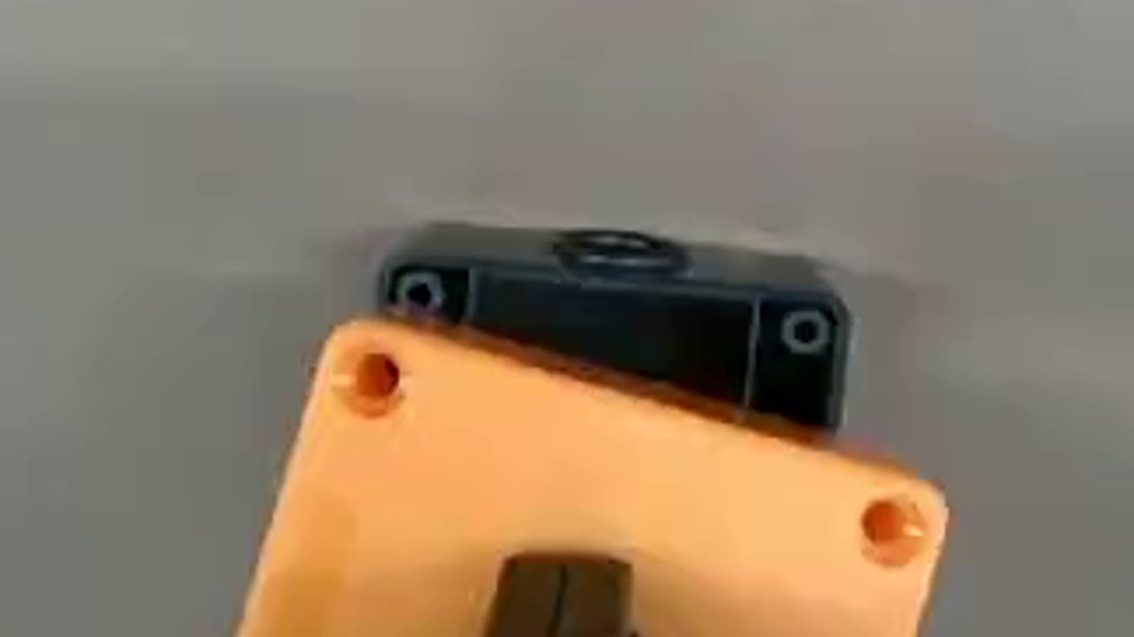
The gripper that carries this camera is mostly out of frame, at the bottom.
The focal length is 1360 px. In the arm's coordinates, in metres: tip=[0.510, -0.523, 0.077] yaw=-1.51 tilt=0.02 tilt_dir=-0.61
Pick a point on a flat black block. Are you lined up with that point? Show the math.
Flat black block: pixel (614, 313)
Spot straight below the gripper: (595, 437)
Error right in the image ≈ 0.004 m
Error up in the image ≈ 0.028 m
Image right, in the arm's axes = (cos(yaw), sin(yaw)) = (cos(-1.51), sin(-1.51)) = (0.061, -0.998)
Image up, in the arm's axes = (-sin(yaw), cos(yaw)) = (0.998, 0.061)
Move = error right × image right + error up × image up = 0.004 × (0.061, -0.998) + 0.028 × (0.998, 0.061) = (0.028, -0.002) m
Target = tip + move = (0.510, -0.523) + (0.028, -0.002) = (0.538, -0.525) m
Distance to move = √(0.028² + (-0.002)²) = 0.028 m
Lined up (within 0.02 m)? 0.028 ≥ 0.02, so no
